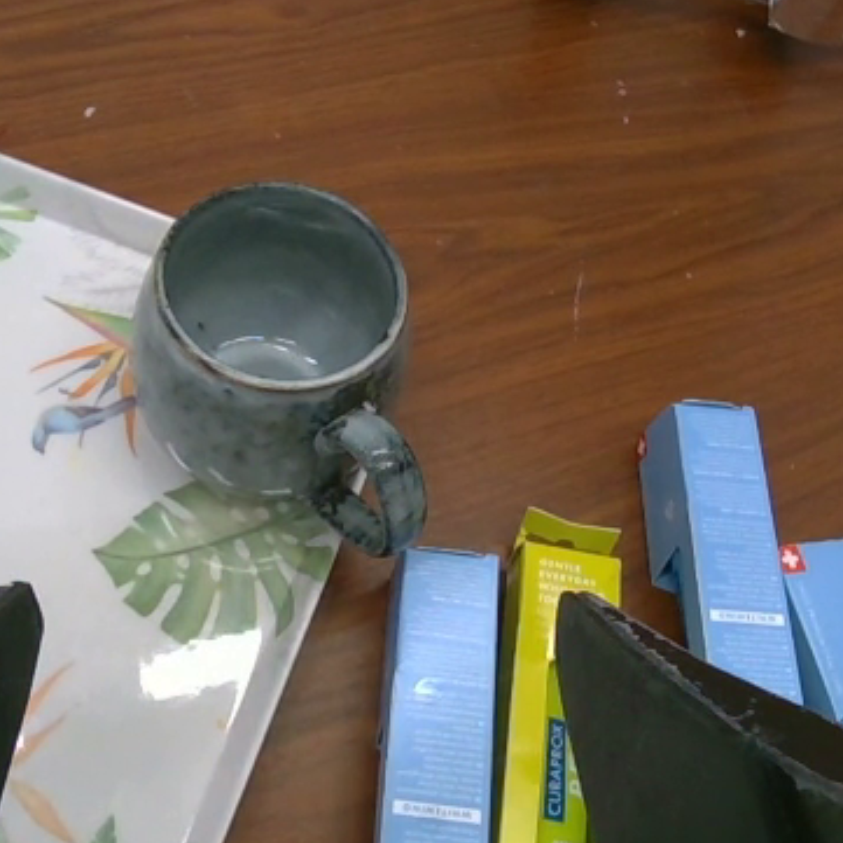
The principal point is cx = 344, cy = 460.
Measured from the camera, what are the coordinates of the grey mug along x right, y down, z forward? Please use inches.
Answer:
(-1.2, -2.1, 14.2)
